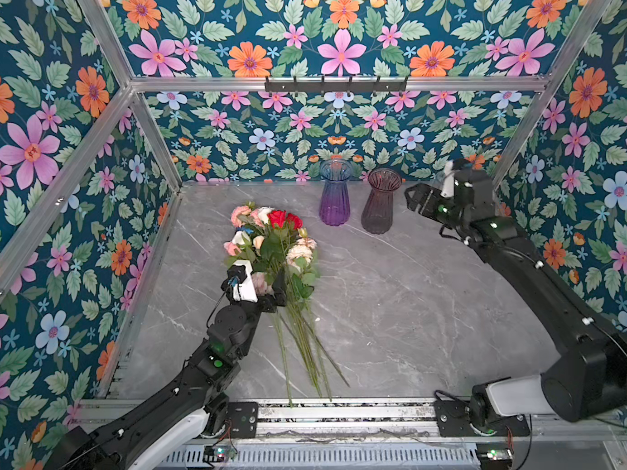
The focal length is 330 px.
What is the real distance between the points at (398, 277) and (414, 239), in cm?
15.8
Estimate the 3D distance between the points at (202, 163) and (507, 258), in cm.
101.2
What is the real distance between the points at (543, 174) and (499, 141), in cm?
18.7
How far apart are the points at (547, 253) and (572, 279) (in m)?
0.108
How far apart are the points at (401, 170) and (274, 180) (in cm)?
47.3
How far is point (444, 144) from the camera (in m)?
1.135
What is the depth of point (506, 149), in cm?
113.2
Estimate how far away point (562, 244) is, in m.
0.928
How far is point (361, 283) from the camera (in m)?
0.973
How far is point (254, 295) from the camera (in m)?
0.695
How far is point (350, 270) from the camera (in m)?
0.999
